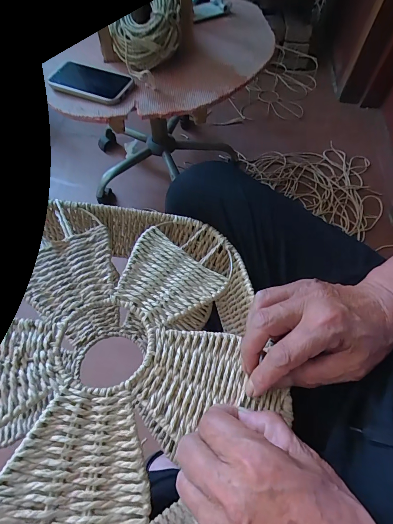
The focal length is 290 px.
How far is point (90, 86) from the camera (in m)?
0.549
